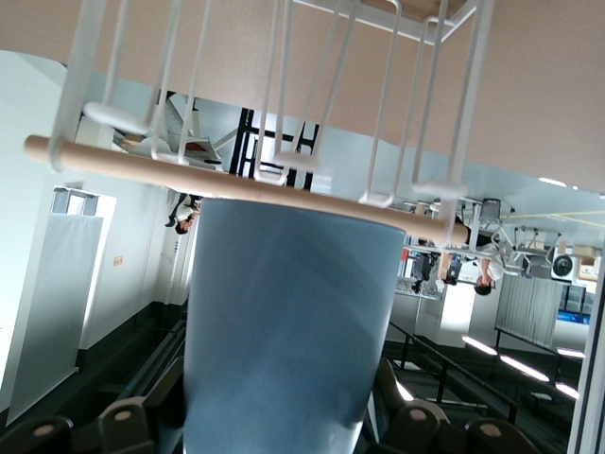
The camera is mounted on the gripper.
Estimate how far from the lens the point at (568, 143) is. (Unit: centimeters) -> 49 cm
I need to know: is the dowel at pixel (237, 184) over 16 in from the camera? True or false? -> False
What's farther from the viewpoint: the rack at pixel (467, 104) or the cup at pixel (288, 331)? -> The rack
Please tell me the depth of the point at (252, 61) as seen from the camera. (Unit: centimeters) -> 42 cm
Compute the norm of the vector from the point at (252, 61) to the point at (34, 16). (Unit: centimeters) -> 24 cm
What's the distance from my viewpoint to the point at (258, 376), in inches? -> 4 in
